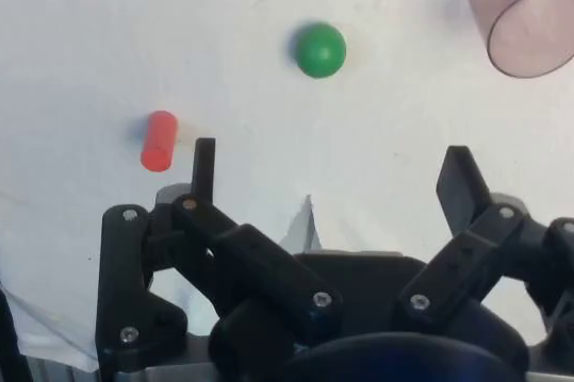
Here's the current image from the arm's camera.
(1) Is the upright red cylinder's width under 20 mm? Reply YES or NO.
Solution: NO
(2) What's the depth to the upright red cylinder? Report lengths in millimetres. Number only.
Solution: 599
(3) Distance from camera: which is greater, the translucent pink cup or the green ball?
Solution: green ball
(4) Please estimate how far the green ball seen at (322,48) lies from the translucent pink cup seen at (526,25). Report lengths in millimetres. Number only.
Solution: 155
